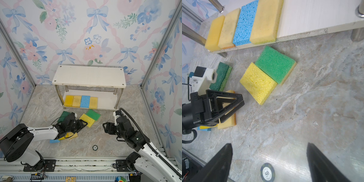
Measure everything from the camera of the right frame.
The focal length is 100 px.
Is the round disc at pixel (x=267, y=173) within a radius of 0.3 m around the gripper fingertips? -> Yes.
